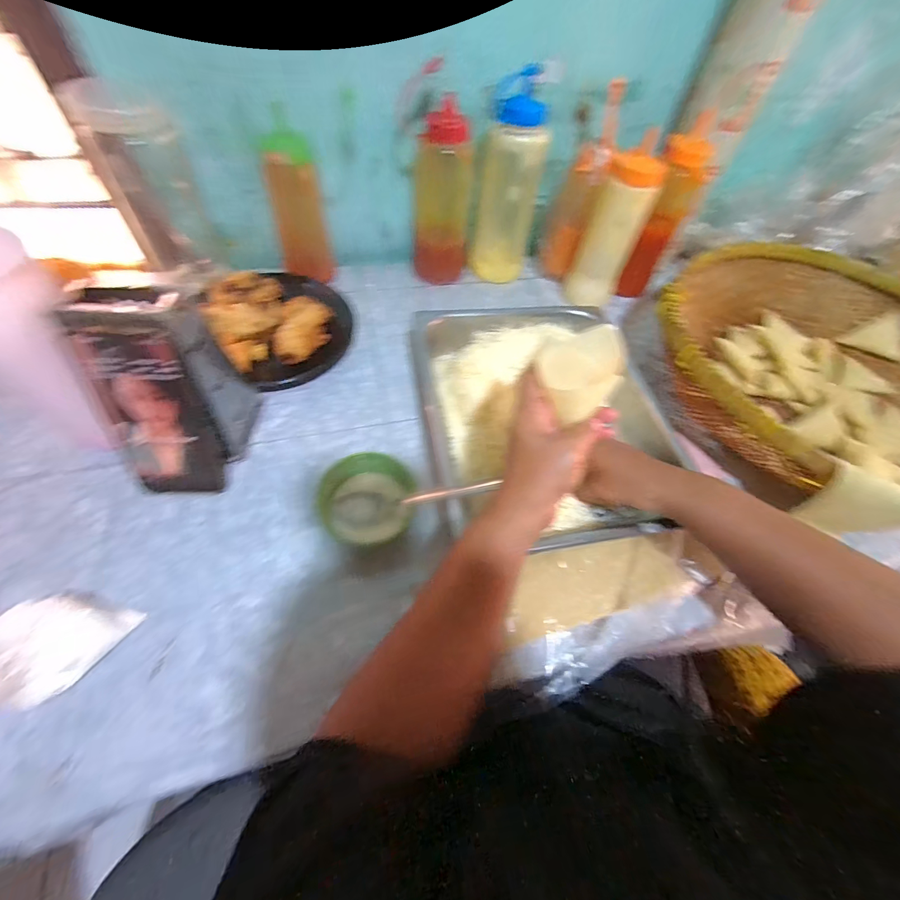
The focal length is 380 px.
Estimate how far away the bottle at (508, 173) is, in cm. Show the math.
Edges: (534, 62), (488, 282)
Real size: about 32.8 cm
Size in the image = sqrt((534 - 488)^2 + (282 - 62)^2) = 225 px
Distance = focal length * real size / size in the image = 380 * 32.8 / 225 = 55.4 cm
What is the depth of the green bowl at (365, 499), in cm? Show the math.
Edges: (315, 491), (416, 490)
Real size: about 9.9 cm
Size in the image = sqrt((416 - 315)^2 + (491 - 490)^2) = 101 px
Distance = focal length * real size / size in the image = 380 * 9.9 / 101 = 37.2 cm
